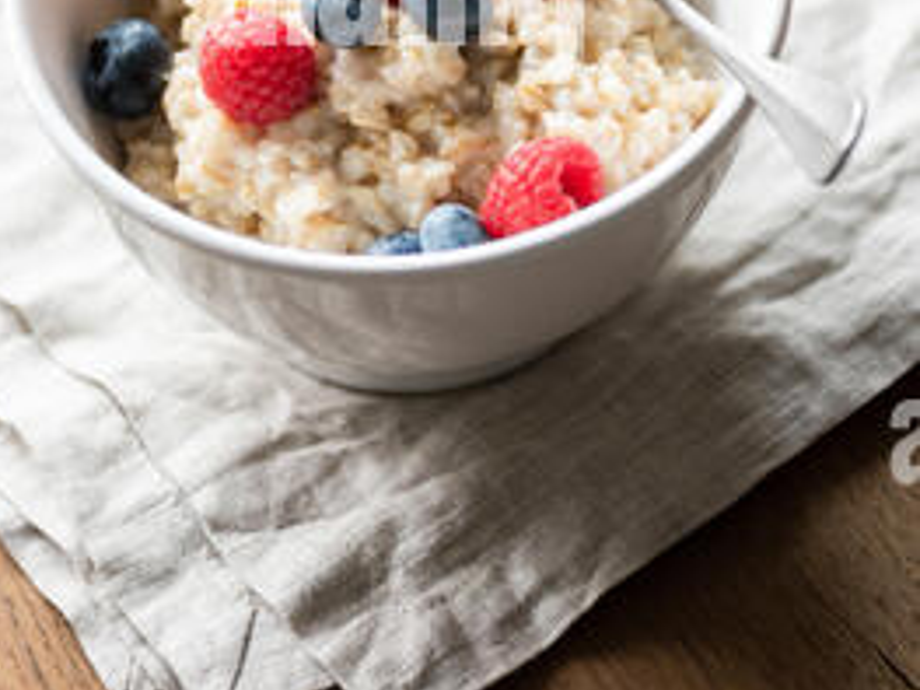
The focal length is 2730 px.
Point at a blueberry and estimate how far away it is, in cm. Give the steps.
Pixel: (127, 68)
Endpoints: (110, 117), (141, 22)
Span in the image = sqrt((141 - 110)^2 + (117 - 22)^2) = 100 px
Real span ≈ 1.8 cm
Depth = focal length * real span / span in the image = 2730 * 1.8 / 100 = 49.1 cm
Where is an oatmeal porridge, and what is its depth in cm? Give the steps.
Pixel: (404, 68)
Endpoints: (117, 26), (718, 89)
Span in the image = sqrt((718 - 117)^2 + (89 - 26)^2) = 604 px
Real span ≈ 10.8 cm
Depth = focal length * real span / span in the image = 2730 * 10.8 / 604 = 48.8 cm
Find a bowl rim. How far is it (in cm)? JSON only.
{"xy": [369, 264], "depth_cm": 46.0}
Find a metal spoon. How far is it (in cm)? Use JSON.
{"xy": [764, 78], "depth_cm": 47.3}
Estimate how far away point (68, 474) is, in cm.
51.0
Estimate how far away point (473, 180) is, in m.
0.486
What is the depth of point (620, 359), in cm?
52.0
